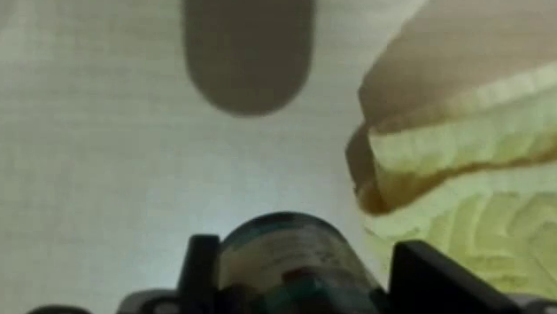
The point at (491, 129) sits 23 cm from the camera.
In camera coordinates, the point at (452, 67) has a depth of 27 cm.
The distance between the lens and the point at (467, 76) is 27 cm.
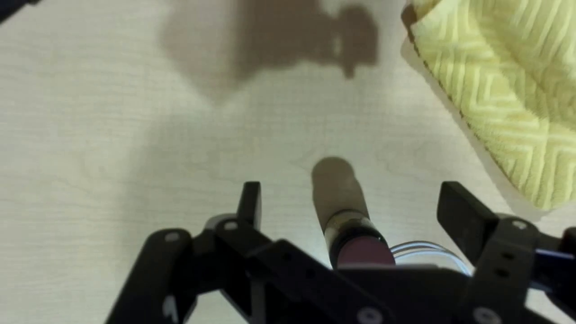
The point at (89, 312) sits 34 cm from the camera.
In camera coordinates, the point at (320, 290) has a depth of 8 cm.
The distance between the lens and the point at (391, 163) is 32 cm.
